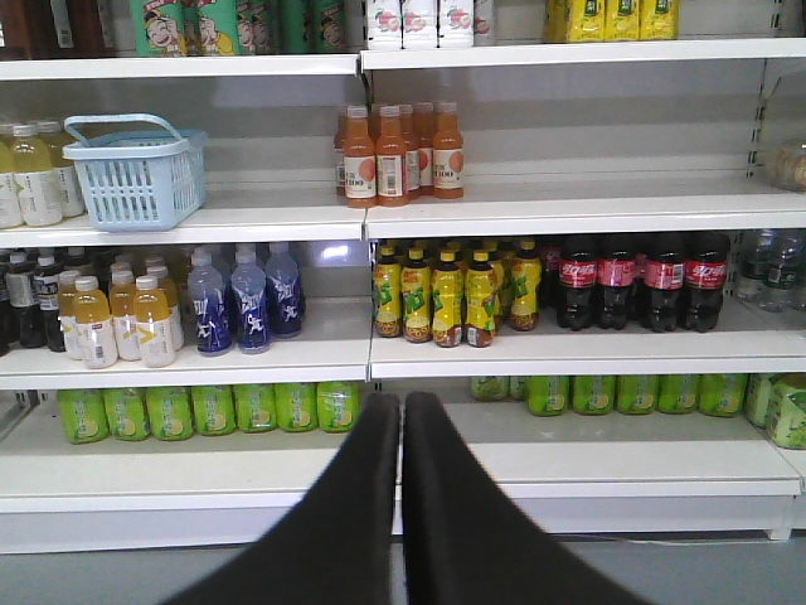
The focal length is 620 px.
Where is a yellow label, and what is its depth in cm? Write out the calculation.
Position in the image: (480, 290)
Opposite edges: (479, 327), (482, 271)
Apparent size = sqrt((482 - 479)^2 + (327 - 271)^2) = 56 px
Actual size: about 11.9 cm
Depth = focal length * actual size / apparent size = 620 * 11.9 / 56 = 131.8 cm
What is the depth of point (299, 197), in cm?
137.1
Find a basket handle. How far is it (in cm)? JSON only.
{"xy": [116, 119], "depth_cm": 106.0}
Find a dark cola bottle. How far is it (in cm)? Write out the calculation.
Position in the image: (577, 255)
Opposite edges: (559, 281), (594, 283)
Apparent size = sqrt((594 - 559)^2 + (283 - 281)^2) = 35 px
Actual size: about 7.3 cm
Depth = focal length * actual size / apparent size = 620 * 7.3 / 35 = 129.3 cm
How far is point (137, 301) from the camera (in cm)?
122.4
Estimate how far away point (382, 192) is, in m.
1.261
